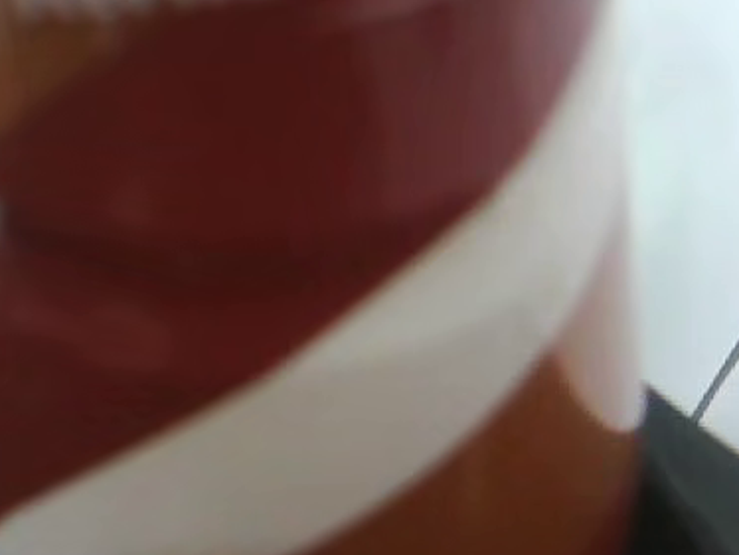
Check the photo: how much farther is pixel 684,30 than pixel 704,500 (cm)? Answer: 33.9 centimeters
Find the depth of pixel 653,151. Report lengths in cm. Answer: 45.5 centimeters
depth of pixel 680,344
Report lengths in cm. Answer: 49.8 centimeters
